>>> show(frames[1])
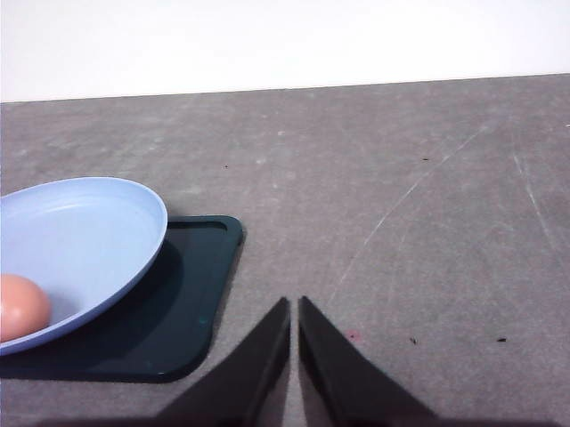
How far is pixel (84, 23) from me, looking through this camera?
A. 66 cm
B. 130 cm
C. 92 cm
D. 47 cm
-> A
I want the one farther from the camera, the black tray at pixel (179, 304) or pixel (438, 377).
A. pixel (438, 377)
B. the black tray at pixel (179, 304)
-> B
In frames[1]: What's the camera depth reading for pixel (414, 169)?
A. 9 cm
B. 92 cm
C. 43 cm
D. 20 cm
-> C
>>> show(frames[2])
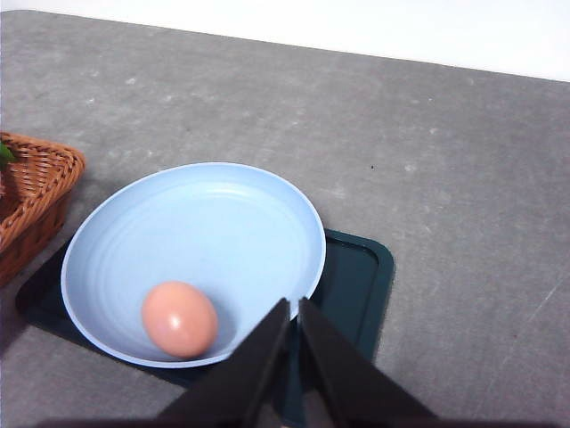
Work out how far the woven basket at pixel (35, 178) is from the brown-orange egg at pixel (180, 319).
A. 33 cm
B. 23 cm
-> B
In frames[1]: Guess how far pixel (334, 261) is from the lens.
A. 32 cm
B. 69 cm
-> A
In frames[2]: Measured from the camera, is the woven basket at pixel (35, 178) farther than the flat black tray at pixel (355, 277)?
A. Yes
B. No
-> A
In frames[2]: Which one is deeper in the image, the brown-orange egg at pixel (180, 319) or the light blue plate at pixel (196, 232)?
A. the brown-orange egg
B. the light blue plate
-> B
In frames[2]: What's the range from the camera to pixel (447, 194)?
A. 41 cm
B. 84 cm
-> A
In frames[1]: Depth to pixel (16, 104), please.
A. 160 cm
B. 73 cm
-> B
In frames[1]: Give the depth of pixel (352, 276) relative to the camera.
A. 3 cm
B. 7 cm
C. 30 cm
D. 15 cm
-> C
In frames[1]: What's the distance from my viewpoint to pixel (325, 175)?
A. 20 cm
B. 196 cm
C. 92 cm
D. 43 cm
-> D
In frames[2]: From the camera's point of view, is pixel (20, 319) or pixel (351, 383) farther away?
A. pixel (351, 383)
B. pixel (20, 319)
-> B
